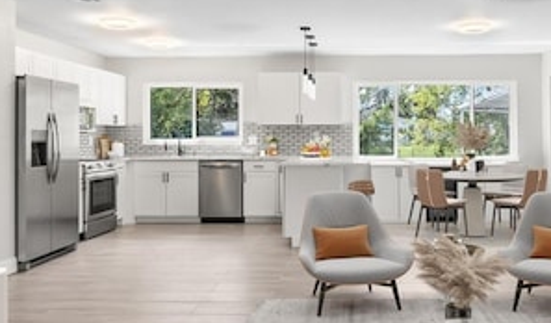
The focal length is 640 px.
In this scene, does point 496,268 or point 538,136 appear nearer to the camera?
point 496,268

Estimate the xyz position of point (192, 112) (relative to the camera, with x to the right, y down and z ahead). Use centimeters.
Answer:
(-131, -78, 1047)

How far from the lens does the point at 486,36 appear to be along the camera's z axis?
7982 millimetres

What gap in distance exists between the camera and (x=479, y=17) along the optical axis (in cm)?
680

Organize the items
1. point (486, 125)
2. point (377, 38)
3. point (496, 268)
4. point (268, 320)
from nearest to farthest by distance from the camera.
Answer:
point (496, 268) → point (268, 320) → point (377, 38) → point (486, 125)

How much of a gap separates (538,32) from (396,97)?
2.74 meters

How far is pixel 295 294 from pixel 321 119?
195 inches

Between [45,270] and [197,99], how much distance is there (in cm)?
474

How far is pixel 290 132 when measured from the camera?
10295 millimetres

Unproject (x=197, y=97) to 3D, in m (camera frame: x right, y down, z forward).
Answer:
(-1.22, -1.02, 10.46)

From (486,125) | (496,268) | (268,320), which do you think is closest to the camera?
(496,268)

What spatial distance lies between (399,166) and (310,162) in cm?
258

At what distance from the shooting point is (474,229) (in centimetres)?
797

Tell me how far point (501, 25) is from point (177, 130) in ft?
17.8

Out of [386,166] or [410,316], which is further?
[386,166]

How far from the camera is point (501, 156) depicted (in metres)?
9.67

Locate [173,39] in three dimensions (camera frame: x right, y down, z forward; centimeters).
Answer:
(-130, -158, 860)

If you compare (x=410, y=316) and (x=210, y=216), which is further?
(x=210, y=216)

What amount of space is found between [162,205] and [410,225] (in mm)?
3768

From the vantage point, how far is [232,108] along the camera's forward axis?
1039 centimetres

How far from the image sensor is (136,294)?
5.24m

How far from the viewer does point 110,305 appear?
490 cm

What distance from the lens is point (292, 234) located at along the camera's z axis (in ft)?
24.8
